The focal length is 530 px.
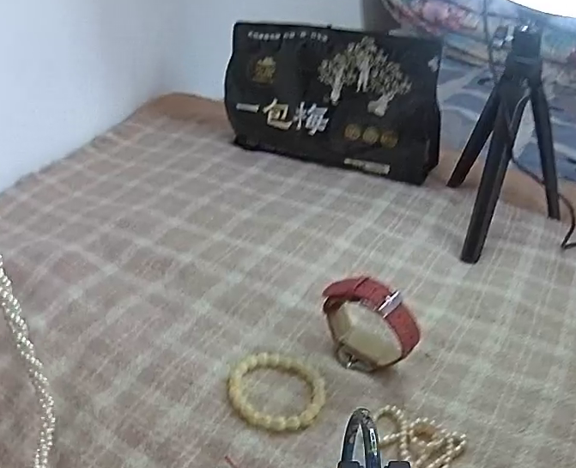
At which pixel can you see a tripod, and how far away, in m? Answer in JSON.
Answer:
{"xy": [493, 167], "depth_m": 0.402}

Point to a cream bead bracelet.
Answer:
[277,392]

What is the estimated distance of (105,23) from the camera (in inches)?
23.72

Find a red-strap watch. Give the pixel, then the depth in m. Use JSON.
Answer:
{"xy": [372, 325], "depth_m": 0.295}

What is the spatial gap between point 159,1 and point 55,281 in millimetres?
446

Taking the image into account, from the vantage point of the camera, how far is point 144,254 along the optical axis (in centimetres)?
41.4

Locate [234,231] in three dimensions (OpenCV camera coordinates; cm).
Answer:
(-4.4, -0.3, 44.0)

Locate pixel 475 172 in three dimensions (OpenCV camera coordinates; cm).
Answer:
(19.8, -7.2, 54.3)

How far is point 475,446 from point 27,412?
0.864ft

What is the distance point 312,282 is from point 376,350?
94mm

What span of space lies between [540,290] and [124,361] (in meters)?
0.301

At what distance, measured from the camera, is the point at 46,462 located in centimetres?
25.2

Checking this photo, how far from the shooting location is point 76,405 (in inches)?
11.24

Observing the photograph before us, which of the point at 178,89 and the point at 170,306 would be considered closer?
the point at 170,306

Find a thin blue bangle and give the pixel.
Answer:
(363, 433)

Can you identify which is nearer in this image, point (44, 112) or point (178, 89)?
point (44, 112)

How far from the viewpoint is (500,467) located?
0.776ft

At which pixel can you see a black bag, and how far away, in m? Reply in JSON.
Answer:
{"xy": [337, 106], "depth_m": 0.521}

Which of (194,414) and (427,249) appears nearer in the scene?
(194,414)

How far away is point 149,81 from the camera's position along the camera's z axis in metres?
0.701

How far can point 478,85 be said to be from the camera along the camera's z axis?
908 millimetres

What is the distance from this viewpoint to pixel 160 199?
49.2 cm

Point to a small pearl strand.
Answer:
[427, 450]
